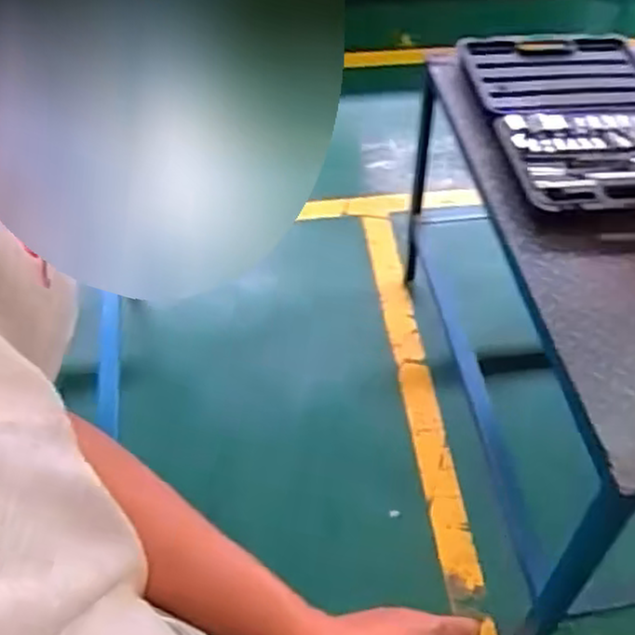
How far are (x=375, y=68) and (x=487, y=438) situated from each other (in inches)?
65.22

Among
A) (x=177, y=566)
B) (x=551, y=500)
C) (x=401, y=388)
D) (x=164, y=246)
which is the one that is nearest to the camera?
(x=177, y=566)

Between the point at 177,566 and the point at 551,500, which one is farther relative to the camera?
the point at 551,500

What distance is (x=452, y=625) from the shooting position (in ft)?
1.654

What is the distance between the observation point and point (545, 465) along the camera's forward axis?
148.9 cm

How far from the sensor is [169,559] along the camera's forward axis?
466 millimetres

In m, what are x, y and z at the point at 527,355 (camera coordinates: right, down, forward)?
(0.510, 0.091, 1.760)

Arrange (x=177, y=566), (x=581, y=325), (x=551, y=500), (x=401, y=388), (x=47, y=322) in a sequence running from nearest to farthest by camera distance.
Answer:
(x=47, y=322) < (x=177, y=566) < (x=581, y=325) < (x=551, y=500) < (x=401, y=388)

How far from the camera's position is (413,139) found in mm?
2375

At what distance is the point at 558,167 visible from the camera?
49.54 inches

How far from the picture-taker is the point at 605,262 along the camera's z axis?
1.143 metres

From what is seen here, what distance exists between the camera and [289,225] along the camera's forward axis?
2.129 metres

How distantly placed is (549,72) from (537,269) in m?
0.519

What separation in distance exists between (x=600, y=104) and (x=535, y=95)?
0.418ft

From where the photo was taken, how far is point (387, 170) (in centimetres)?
239.3

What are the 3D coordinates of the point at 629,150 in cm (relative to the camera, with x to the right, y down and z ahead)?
(55.3, -29.6, 128.8)

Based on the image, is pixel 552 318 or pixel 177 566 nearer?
pixel 177 566

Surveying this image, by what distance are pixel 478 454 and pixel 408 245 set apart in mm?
645

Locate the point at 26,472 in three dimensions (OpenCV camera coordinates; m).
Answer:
(-0.122, 0.065, 0.314)

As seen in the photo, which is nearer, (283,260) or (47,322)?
(47,322)

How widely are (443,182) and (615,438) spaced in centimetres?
136.3

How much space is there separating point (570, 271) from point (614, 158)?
276 millimetres

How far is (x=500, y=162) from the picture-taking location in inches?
50.78
